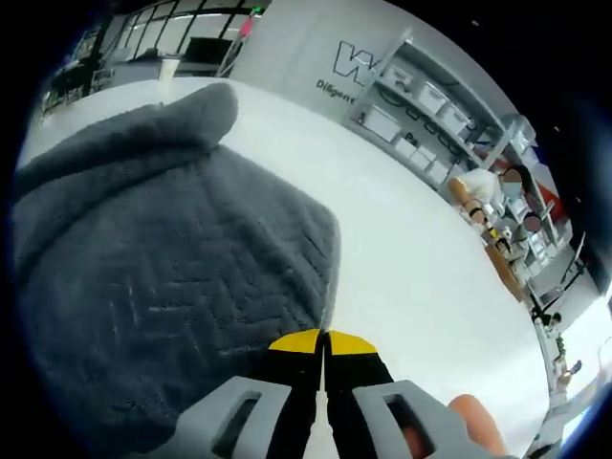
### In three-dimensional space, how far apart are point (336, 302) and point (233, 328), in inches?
around 3.1 inches

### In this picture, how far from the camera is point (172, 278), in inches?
around 3.5 inches

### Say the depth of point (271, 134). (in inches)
around 12.8 inches

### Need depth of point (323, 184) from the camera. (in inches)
around 10.7 inches

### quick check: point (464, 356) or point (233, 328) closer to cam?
point (233, 328)

